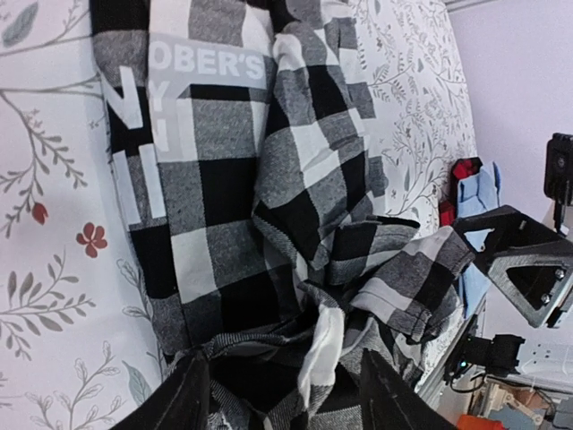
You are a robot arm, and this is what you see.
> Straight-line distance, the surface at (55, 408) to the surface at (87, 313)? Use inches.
2.5
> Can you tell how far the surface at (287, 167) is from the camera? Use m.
0.170
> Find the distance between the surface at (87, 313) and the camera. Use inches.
5.2
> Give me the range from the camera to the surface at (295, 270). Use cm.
17.5
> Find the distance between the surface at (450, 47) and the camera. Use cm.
50.7
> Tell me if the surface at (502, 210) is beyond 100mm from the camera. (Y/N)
Y
